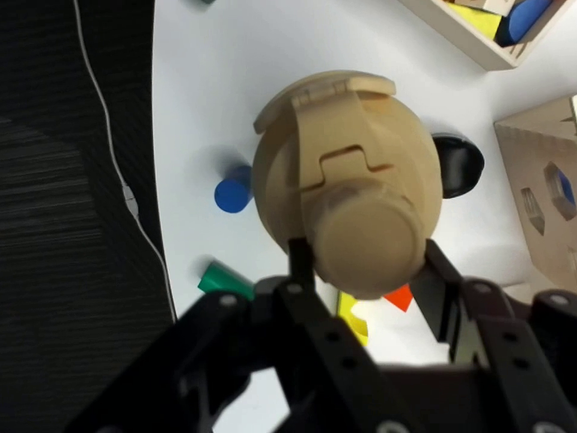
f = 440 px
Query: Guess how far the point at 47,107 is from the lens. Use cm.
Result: 124.2 centimetres
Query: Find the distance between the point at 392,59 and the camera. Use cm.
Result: 38.2 centimetres
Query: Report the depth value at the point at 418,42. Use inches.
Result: 14.8 inches
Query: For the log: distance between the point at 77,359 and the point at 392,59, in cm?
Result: 148.1 centimetres
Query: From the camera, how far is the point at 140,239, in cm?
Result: 131.7 centimetres
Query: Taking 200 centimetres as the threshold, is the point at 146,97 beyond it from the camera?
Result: no
